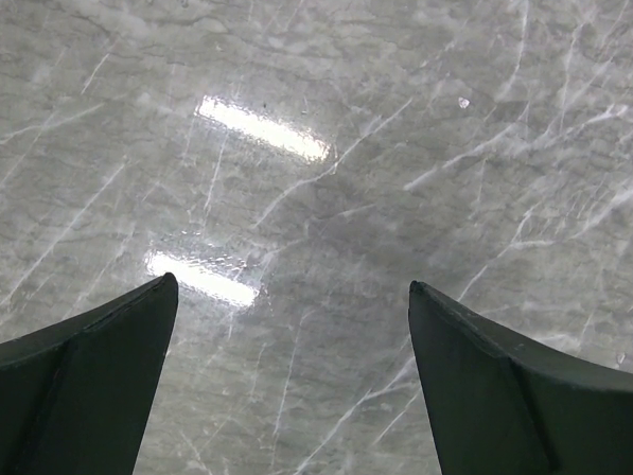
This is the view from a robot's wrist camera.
How far does the camera sit from pixel (134, 410)?
A: 11.3 cm
B: 18.9 cm
C: 6.8 cm
D: 4.1 cm
A
From the camera, how far is pixel (496, 228)?
A: 28.2 cm
B: 47.6 cm
A
Does pixel (4, 63) appear deeper in the image than pixel (44, 394)?
A: No
B: Yes
B
i need the depth for pixel (334, 196)
A: 18.8 cm
B: 27.6 cm
C: 40.3 cm
B
Please compare pixel (20, 456) and pixel (161, 388) and say which is nearer to the camera.
A: pixel (161, 388)
B: pixel (20, 456)
B
Please give distance of pixel (334, 196) from pixel (20, 456).
A: 22.5 cm
B: 46.9 cm
C: 97.8 cm
A
